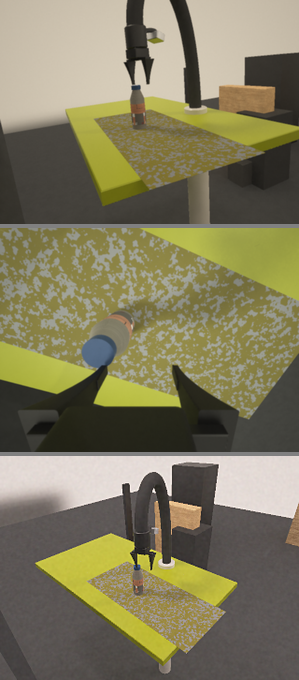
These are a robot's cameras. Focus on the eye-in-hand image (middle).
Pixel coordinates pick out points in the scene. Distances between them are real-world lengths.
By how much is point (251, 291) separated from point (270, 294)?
0.118 ft

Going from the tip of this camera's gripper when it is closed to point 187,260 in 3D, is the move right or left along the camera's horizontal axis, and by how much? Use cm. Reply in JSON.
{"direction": "right", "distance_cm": 7.0}

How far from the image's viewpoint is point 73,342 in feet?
0.918

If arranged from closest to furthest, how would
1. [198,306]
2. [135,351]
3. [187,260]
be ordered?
1. [187,260]
2. [198,306]
3. [135,351]

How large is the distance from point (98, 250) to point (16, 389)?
0.747 m

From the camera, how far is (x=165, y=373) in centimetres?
30.4

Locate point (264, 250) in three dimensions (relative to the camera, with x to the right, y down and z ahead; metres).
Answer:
(0.185, -0.144, 0.237)

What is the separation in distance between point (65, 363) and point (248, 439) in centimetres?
214.1

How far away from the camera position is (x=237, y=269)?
0.803ft

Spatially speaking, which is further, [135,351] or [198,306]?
[135,351]

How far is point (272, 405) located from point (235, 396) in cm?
167.2

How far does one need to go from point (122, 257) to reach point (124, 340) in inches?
5.90

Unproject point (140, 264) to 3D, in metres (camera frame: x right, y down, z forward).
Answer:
(-0.014, -0.124, 0.240)

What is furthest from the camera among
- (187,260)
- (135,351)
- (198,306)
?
(135,351)

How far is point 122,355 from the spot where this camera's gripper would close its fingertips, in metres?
0.158

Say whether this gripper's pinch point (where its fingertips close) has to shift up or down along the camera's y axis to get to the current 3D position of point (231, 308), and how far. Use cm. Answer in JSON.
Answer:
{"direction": "up", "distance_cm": 8.5}

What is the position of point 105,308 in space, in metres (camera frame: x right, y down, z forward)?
(-0.077, -0.056, 0.261)

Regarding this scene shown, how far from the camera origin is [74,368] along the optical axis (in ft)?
0.976

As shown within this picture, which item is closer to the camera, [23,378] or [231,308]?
[231,308]

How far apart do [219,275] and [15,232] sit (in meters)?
0.326

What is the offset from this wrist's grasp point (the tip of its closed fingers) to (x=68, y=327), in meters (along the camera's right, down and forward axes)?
(-0.140, -0.050, 0.133)

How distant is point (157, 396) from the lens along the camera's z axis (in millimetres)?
322

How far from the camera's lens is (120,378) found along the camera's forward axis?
306 mm

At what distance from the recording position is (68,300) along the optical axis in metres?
0.255

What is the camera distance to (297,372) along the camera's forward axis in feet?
4.533

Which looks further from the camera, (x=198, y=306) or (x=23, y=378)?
(x=23, y=378)

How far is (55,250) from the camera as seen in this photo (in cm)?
23.2
